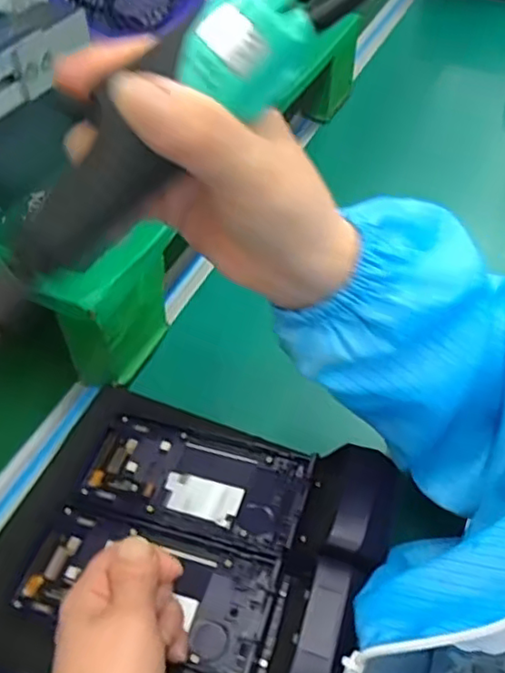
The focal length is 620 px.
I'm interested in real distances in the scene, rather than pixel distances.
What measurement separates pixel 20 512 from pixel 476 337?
33.1cm

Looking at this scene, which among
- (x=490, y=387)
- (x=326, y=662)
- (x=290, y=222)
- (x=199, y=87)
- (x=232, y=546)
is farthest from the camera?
(x=232, y=546)

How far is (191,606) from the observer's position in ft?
1.27

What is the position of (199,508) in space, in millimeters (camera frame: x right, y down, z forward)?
(-38, 124, 438)

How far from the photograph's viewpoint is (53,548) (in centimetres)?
41.7

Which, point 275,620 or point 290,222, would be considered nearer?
point 290,222

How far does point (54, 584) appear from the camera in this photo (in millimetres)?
400

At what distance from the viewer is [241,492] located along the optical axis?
17.41 inches

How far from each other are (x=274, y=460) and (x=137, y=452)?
0.10m

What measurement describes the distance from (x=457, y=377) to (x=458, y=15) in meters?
1.02

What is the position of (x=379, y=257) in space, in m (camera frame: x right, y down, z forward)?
(0.062, -0.038, 0.303)

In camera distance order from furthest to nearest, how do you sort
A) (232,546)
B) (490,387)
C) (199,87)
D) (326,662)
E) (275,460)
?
1. (275,460)
2. (232,546)
3. (490,387)
4. (326,662)
5. (199,87)

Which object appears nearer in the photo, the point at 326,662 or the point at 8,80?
the point at 326,662

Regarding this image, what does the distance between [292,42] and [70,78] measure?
0.287ft

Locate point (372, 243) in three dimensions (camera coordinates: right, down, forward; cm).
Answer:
(5.9, -4.5, 30.4)

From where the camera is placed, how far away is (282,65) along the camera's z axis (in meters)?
0.24

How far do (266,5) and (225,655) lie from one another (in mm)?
346

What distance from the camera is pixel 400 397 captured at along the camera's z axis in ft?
1.07

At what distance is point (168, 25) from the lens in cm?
62.4

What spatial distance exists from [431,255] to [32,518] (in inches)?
12.70

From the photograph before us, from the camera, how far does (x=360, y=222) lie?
311mm

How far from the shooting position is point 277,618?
38.7 cm

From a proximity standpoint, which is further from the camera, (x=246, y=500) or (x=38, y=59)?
(x=38, y=59)
